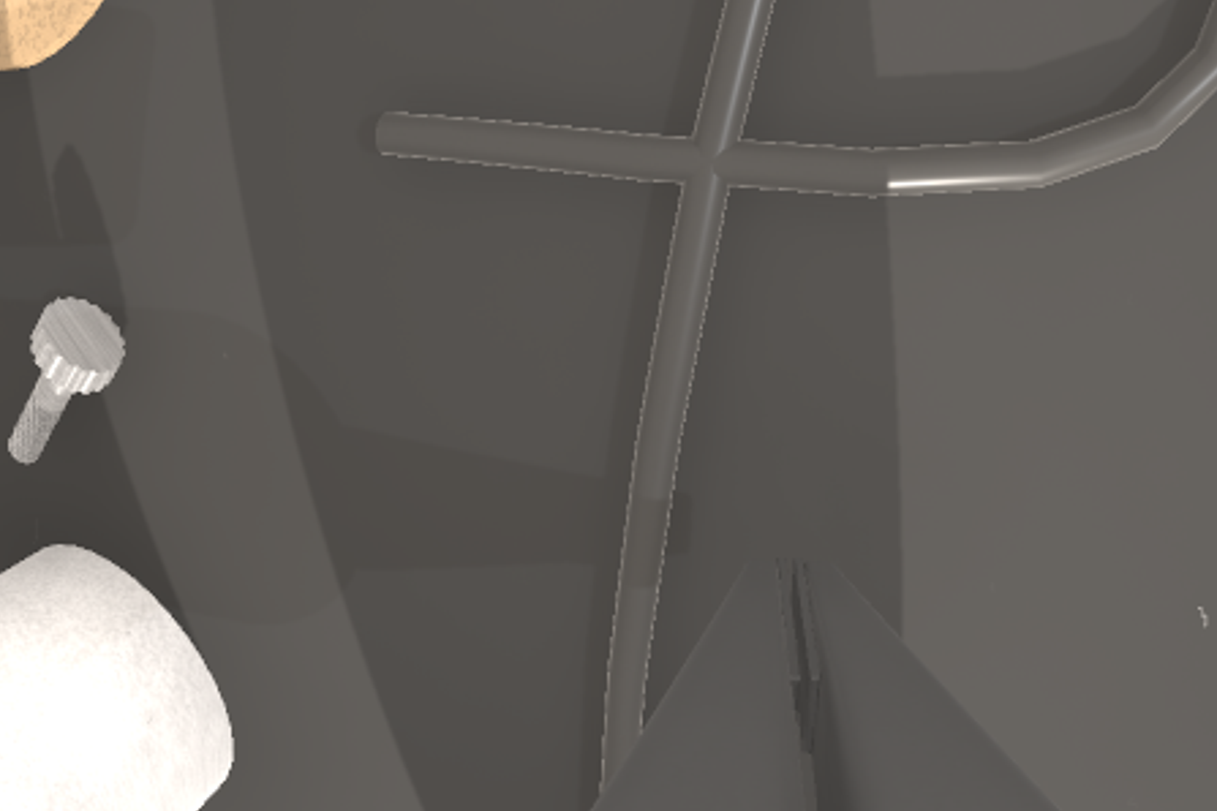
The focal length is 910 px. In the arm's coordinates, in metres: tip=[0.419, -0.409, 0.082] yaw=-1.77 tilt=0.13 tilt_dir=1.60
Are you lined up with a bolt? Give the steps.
Bolt: pixel (72, 360)
Going straight down, the gripper lands at: (797, 524)
Error right in the image ~ -0.133 m
Error up in the image ~ 0.019 m
Image right, in the arm's axes = (cos(yaw), sin(yaw)) = (cos(-1.77), sin(-1.77)) = (-0.198, -0.980)
Image up, in the arm's axes = (-sin(yaw), cos(yaw)) = (0.980, -0.198)
Move = error right * image right + error up * image up = -0.133 * (-0.198, -0.980) + 0.019 * (0.980, -0.198) = (0.045, 0.127) m
New position = tip + move = (0.419, -0.409) + (0.045, 0.127) = (0.464, -0.282) m
Length of the move = sqrt(0.045**2 + 0.127**2) = 0.135 m
Lined up (within 0.02 m)? 0.135 >= 0.02, so no
